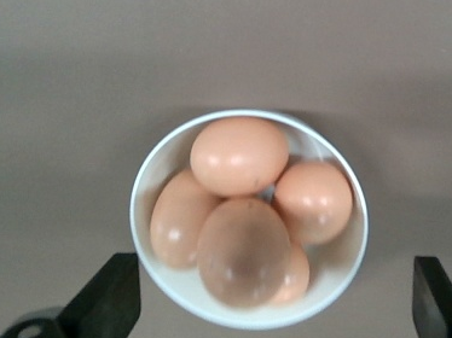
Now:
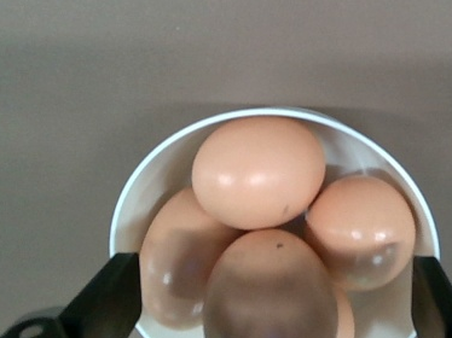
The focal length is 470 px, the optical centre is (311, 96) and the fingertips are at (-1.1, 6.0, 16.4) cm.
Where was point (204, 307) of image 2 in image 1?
[198, 252]
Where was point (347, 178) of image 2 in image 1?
[305, 162]
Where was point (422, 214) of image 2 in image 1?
[356, 189]
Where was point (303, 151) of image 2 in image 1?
[272, 142]
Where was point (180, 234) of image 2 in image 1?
[181, 201]
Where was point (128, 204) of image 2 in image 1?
[144, 179]
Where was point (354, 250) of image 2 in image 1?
[307, 213]
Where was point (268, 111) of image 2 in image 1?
[248, 112]
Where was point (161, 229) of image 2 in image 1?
[167, 198]
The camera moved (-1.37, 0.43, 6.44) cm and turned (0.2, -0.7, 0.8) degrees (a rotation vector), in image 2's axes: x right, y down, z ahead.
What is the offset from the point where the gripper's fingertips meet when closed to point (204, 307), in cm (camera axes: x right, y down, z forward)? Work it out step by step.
Same point in image 1: (198, 252)
Lens distortion: small
With the camera's turn undone = (198, 252) rotated by (-0.2, 0.7, -0.8) degrees = (206, 255)
Shift in y = 255 - 307 = -52 px
Pixels from centre = 255 - 96 = 159 px
Depth = (focal length * move down - pixels from centre * move ahead) / shift = (470 * 0.43 - 159 * 6.44) / (-52) = (202.1 - 1023.96) / (-52) = -821.86 / (-52) = 15.8 cm
Right of the camera = (x - centre x) * depth / focal length = (204 - 311) * 15.8 / 470 = -3.6 cm
Down from the camera = (y - centre y) * depth / focal length = (307 - 96) * 15.8 / 470 = 7.1 cm
From the fingertips = (right, down, depth) - fingertips = (-3.6, 7.1, 15.8) - (-1.1, 6.0, 16.4) = (-2.5, 1.1, -0.6) cm
Would the fingertips close on that exact spot? maybe
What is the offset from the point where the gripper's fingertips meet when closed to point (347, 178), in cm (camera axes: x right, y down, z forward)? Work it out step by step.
Same point in image 1: (305, 162)
Lens distortion: small
With the camera's turn undone = (305, 162) rotated by (-0.2, 0.7, -0.8) degrees = (312, 164)
Shift in x = 312 - 347 = -35 px
Pixels from centre = 312 - 311 = 1 px
Depth = (focal length * move right - pixels from centre * move ahead) / shift = (470 * (-1.37) - 1 * 6.44) / (-35) = (-643.9 - 6.44) / (-35) = -650.34 / (-35) = 18.6 cm
Right of the camera = (x - centre x) * depth / focal length = (347 - 311) * 18.6 / 470 = 1.4 cm
Down from the camera = (y - centre y) * depth / focal length = (178 - 96) * 18.6 / 470 = 3.2 cm
From the fingertips = (right, down, depth) - fingertips = (1.4, 3.2, 18.6) - (-1.1, 6.0, 16.4) = (2.5, -2.8, 2.2) cm
Would the fingertips close on that exact spot? no
